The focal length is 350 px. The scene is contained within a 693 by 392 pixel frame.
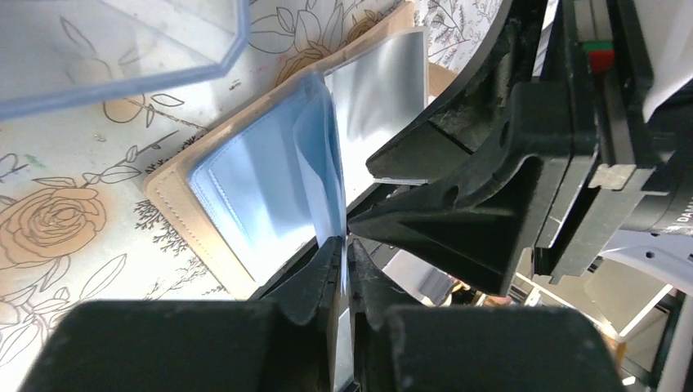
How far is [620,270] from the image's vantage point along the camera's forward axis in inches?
37.00

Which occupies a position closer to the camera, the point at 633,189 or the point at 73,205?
the point at 633,189

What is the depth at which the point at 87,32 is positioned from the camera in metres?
0.089

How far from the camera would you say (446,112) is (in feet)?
0.507

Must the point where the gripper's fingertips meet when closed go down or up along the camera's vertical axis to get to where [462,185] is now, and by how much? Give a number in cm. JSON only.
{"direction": "up", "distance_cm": 2.3}

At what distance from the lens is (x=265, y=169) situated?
0.155 metres

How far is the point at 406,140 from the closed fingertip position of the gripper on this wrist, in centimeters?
6.3

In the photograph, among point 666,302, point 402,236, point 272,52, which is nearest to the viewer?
point 272,52

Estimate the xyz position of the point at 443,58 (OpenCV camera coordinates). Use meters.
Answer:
(0.070, -0.104, 0.257)

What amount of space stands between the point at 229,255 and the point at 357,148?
9.4 cm

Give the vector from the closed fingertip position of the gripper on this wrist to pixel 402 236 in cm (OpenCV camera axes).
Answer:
(2.8, -0.1, 1.6)

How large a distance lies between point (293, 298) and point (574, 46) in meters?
0.093

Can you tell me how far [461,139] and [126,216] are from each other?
14.1 cm

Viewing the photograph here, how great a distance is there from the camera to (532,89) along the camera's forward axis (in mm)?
84

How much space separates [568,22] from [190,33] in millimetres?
111

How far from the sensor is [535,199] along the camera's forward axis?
95 mm

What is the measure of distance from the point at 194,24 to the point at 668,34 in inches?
4.95

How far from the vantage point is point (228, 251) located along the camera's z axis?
175 mm

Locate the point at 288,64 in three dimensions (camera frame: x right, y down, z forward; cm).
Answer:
(-2.5, -5.6, 14.6)

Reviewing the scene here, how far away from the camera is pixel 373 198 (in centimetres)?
27.5

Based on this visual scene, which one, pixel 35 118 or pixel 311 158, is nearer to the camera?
pixel 35 118

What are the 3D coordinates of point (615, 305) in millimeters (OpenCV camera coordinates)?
(710, 280, 922)

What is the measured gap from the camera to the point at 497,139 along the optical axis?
0.321 feet

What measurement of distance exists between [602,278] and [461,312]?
3.971 ft

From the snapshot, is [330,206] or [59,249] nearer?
[59,249]

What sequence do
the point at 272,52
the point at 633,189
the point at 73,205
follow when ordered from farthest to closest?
the point at 272,52 → the point at 73,205 → the point at 633,189

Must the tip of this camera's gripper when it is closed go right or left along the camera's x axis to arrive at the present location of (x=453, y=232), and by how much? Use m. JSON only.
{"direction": "right", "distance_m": 0.045}
